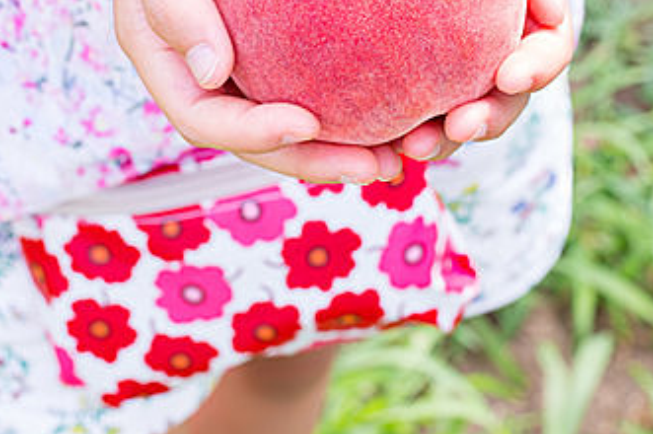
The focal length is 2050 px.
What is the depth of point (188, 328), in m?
0.631
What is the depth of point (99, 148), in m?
0.624
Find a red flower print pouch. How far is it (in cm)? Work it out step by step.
Location: (243, 279)
Edge pixels: (50, 310), (460, 247)
Size in the image = sqrt((460 - 50)^2 + (310 - 247)^2) = 415 px
True size: about 12.7 cm
Depth = focal length * true size / size in the image = 2050 * 12.7 / 415 = 62.7 cm
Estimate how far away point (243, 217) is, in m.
0.624
